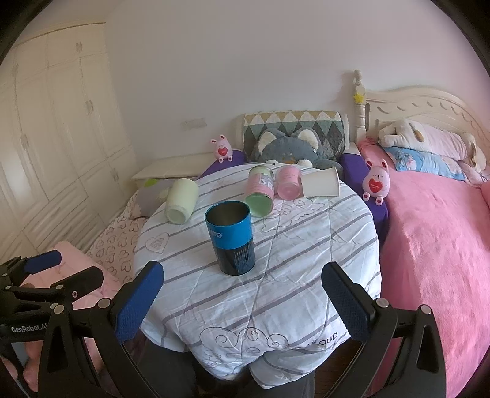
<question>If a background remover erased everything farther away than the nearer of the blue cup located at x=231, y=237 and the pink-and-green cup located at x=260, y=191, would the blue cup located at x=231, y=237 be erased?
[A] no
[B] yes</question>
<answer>A</answer>
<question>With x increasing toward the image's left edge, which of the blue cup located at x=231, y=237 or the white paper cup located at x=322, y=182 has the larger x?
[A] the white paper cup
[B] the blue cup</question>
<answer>B</answer>
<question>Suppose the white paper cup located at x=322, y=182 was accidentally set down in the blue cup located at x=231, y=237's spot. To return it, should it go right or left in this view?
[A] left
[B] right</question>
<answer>B</answer>
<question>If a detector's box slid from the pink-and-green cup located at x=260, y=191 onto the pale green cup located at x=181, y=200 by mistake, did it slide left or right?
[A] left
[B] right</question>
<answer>A</answer>
